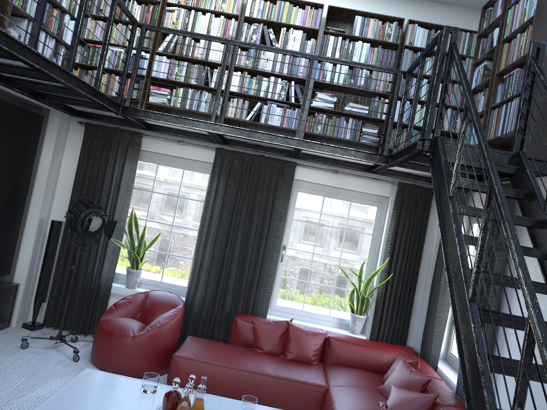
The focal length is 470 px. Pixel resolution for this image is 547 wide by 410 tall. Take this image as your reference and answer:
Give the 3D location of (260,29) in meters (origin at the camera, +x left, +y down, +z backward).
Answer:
(0.15, -1.75, -5.28)

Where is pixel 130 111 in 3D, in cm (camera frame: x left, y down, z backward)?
(139, -73, -460)

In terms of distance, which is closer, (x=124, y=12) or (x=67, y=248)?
(x=124, y=12)

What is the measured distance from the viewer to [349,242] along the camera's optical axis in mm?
5529

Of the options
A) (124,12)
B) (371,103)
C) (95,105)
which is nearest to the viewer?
(124,12)

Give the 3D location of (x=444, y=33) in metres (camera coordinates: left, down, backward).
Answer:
(-1.22, -1.09, -3.39)

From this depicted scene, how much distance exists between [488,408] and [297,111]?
3804 millimetres

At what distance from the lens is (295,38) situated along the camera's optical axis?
526 centimetres

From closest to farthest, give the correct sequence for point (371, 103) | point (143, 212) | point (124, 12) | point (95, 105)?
point (124, 12) → point (95, 105) → point (371, 103) → point (143, 212)

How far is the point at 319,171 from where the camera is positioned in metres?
5.44

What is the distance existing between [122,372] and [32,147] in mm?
2542

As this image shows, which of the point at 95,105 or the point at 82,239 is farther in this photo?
the point at 82,239

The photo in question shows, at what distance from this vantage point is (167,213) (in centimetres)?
561

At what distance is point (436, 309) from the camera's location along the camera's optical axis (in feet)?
15.7

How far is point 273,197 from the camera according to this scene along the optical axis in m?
5.36

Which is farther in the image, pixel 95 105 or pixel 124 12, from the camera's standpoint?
pixel 95 105

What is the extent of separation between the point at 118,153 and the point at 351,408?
362 cm

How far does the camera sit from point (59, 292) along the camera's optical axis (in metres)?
5.37

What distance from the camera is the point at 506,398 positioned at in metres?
3.38

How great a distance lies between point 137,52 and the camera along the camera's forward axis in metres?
4.62

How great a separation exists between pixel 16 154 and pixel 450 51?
419 centimetres

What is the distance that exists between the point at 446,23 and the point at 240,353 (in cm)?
430

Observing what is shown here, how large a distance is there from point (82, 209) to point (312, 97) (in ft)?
9.10
